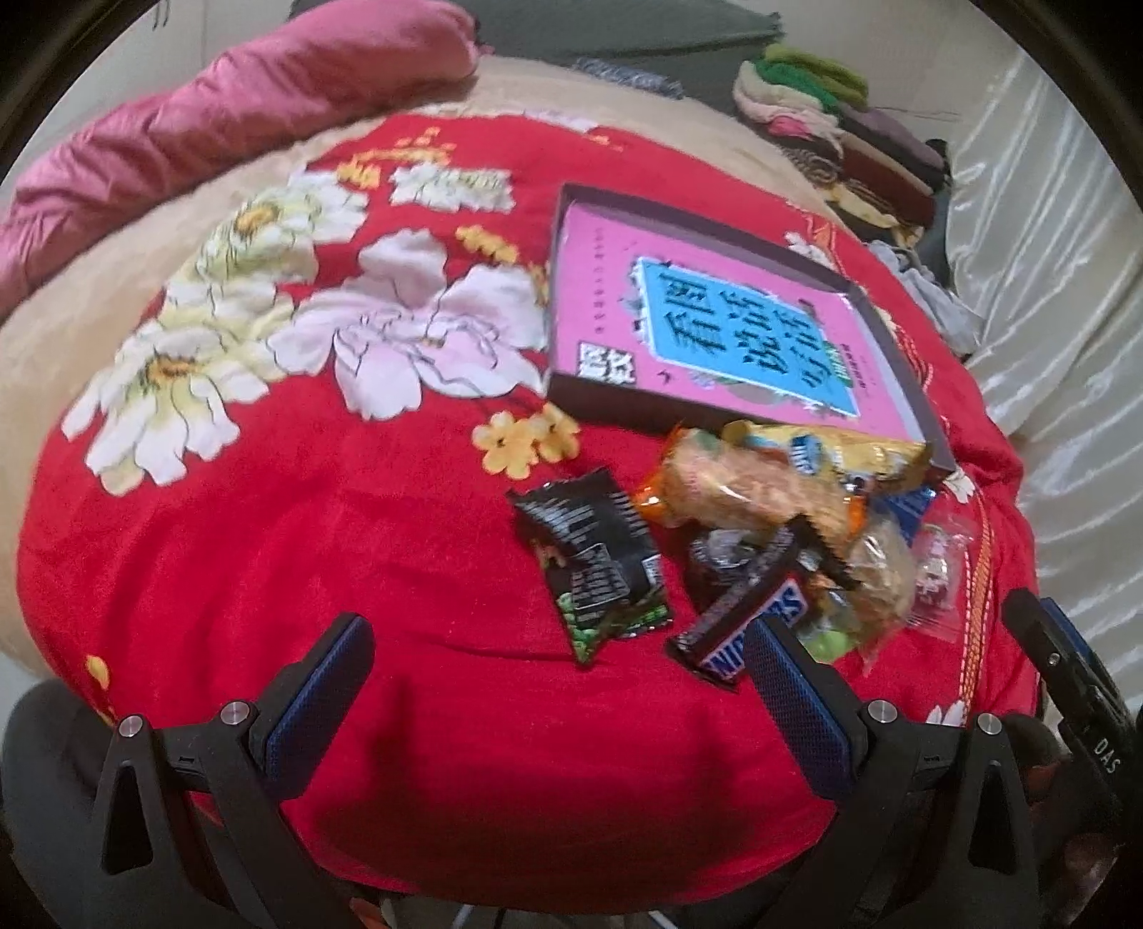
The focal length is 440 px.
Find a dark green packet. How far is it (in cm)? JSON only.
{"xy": [605, 566], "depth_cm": 15.0}
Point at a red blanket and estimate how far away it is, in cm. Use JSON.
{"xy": [323, 459], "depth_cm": 16.9}
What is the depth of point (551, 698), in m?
0.146
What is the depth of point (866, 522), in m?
0.169
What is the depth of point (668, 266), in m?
0.298
